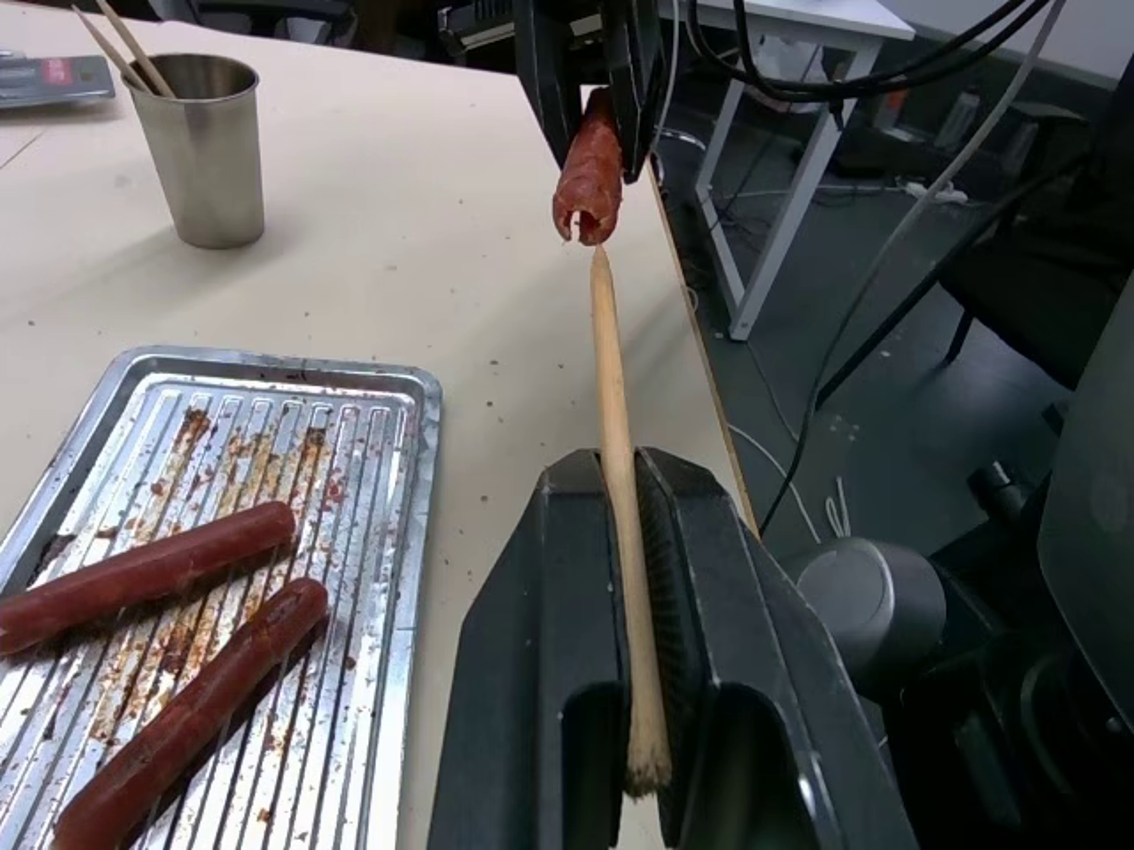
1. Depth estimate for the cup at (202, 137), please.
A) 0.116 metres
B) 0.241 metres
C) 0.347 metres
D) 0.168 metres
C) 0.347 metres
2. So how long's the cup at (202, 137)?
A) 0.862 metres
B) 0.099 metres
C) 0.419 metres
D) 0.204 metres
B) 0.099 metres
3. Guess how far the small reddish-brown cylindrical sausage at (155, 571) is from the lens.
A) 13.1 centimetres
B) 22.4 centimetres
B) 22.4 centimetres
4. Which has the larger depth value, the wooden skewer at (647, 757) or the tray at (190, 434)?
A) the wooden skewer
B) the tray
B) the tray
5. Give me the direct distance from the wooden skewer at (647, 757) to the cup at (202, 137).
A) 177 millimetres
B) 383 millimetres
B) 383 millimetres
